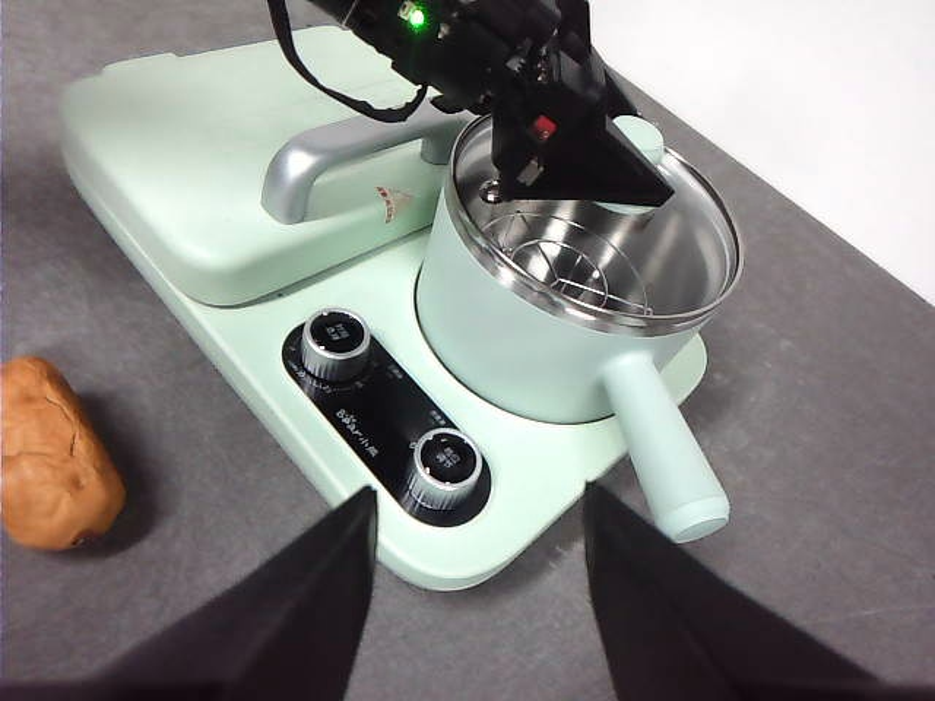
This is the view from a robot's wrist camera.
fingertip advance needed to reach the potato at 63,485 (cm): 14.1
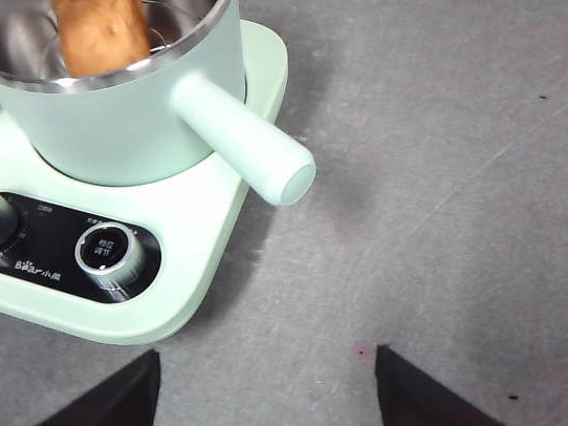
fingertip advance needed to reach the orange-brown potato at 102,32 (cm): 18.3
